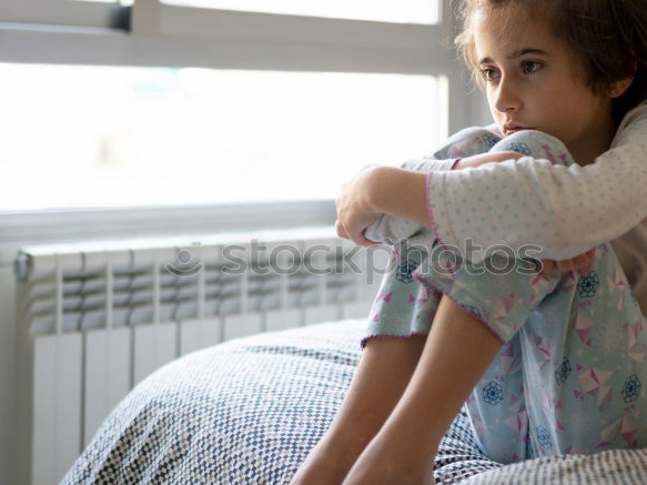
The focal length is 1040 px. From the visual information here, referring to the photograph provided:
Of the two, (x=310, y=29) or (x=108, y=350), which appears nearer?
(x=108, y=350)

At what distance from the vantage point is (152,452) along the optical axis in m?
1.30

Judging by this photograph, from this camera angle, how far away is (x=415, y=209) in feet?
3.39

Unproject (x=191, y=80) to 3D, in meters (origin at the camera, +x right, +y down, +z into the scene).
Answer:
(-0.27, -0.34, 2.18)

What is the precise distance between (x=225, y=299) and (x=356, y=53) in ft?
2.12

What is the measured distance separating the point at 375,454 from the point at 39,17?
1246 mm

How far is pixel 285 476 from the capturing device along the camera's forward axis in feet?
3.60

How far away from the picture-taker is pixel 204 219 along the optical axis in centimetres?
212

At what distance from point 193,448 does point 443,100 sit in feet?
4.81

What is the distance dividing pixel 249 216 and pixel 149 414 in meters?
0.88

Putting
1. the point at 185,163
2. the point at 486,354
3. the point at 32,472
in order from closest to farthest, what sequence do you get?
the point at 486,354 → the point at 32,472 → the point at 185,163

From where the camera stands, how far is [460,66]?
2498 millimetres

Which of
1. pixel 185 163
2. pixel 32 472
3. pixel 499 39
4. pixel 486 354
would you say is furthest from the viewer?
pixel 185 163

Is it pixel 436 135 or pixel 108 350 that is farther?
pixel 436 135

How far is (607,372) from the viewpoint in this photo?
1026 millimetres

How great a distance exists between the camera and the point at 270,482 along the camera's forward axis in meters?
1.11

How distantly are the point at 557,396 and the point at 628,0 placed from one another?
477 millimetres

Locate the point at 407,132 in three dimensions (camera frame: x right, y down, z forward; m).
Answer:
(0.21, -0.27, 2.53)

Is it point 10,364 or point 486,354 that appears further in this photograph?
point 10,364

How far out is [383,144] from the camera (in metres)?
2.52

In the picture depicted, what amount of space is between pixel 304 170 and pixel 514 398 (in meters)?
1.34

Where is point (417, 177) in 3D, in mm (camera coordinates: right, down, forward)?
(94, -65, 1042)

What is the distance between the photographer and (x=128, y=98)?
2.11 meters
